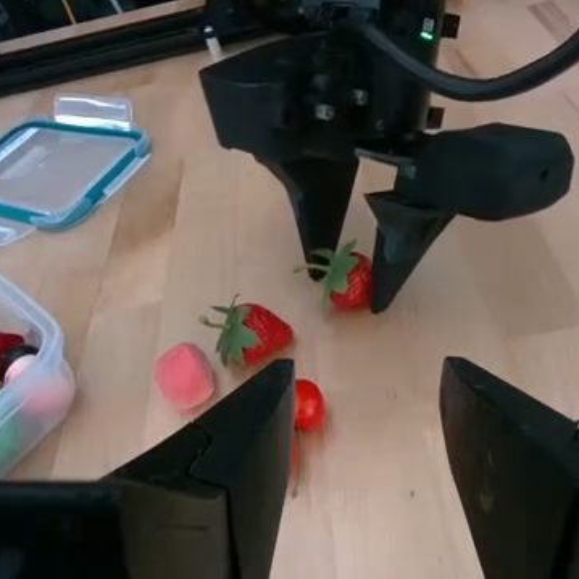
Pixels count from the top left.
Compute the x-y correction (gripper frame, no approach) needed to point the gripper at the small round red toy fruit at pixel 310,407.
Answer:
0.7 inches left / 3.0 inches down
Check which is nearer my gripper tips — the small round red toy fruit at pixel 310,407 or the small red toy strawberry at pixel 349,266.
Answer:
the small round red toy fruit
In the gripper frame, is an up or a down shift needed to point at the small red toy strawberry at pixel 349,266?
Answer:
down
